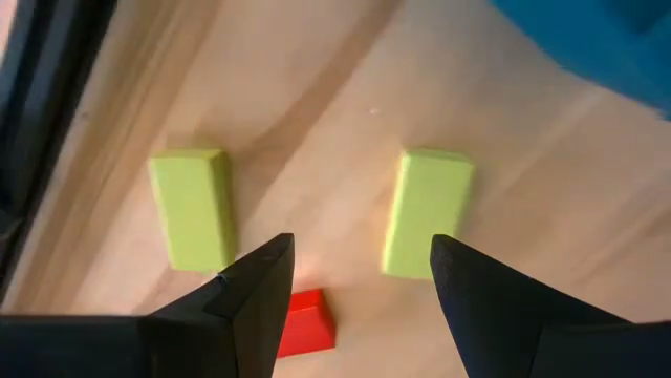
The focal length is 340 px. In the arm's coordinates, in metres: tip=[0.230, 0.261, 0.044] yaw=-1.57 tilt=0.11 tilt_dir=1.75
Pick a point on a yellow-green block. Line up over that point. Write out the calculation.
Yellow-green block: pixel (436, 171)
Where the gripper would land: (372, 190)
Offset right in the picture ≈ 0.027 m
Offset up in the picture ≈ 0.014 m
Picture right, in the arm's axes = (cos(yaw), sin(yaw)) = (cos(-1.57), sin(-1.57)) = (0.001, -1.000)
Picture up, in the arm's axes = (-sin(yaw), cos(yaw)) = (1.000, 0.001)
Move = offset right × picture right + offset up × picture up = 0.027 × (0.001, -1.000) + 0.014 × (1.000, 0.001) = (0.014, -0.027) m
Target = tip + move = (0.230, 0.261) + (0.014, -0.027) = (0.244, 0.234) m
Length of the move = √(0.014² + (-0.027)²) = 0.030 m
Lined up before moving (within 0.02 m)? 0.030 ≥ 0.02, so no
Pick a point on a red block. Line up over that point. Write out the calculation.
Red block: pixel (308, 335)
Where the gripper would land: (372, 190)
Offset right in the picture ≈ -0.030 m
Offset up in the picture ≈ -0.079 m
Picture right, in the arm's axes = (cos(yaw), sin(yaw)) = (cos(-1.57), sin(-1.57)) = (0.001, -1.000)
Picture up, in the arm's axes = (-sin(yaw), cos(yaw)) = (1.000, 0.001)
Move = offset right × picture right + offset up × picture up = -0.030 × (0.001, -1.000) + (-0.079) × (1.000, 0.001) = (-0.079, 0.030) m
Target = tip + move = (0.230, 0.261) + (-0.079, 0.030) = (0.151, 0.291) m
Length of the move = √((-0.079)² + 0.030²) = 0.085 m
Lined up before moving (within 0.02 m)? 0.085 ≥ 0.02, so no
